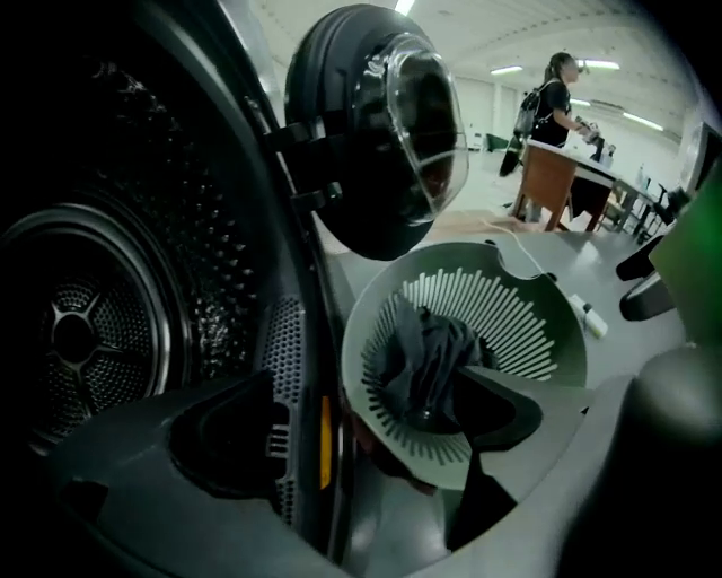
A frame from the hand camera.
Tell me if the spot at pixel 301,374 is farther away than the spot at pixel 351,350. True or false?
false
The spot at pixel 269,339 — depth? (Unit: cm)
17.0
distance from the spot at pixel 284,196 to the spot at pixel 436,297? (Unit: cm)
35.5
